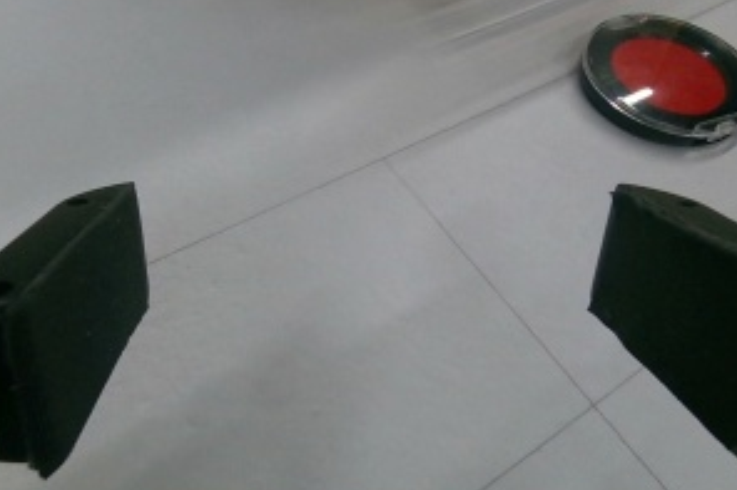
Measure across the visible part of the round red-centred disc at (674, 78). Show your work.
Actual span: about 4.1 cm
Edge pixels: (615, 49), (722, 102)
Span in the image = sqrt((722 - 615)^2 + (102 - 49)^2) = 119 px
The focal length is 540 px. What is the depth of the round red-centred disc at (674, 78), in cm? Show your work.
Depth = focal length * actual span / span in the image = 540 * 4.1 / 119 = 18.6 cm
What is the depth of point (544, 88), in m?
0.194
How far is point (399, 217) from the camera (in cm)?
16.0
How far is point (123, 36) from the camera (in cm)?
19.6
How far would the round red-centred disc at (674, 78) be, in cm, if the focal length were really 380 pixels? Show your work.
Depth = focal length * actual span / span in the image = 380 * 4.1 / 119 = 13.1 cm
